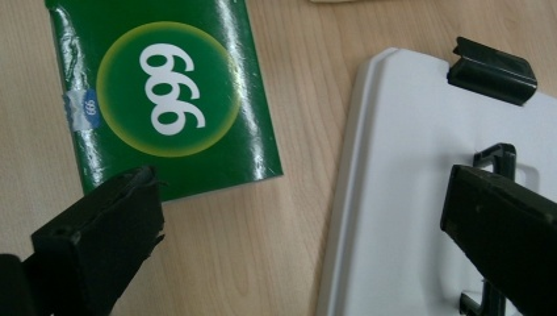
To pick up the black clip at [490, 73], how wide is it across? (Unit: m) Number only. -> 0.033
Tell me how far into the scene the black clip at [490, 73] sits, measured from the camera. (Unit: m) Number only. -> 0.198
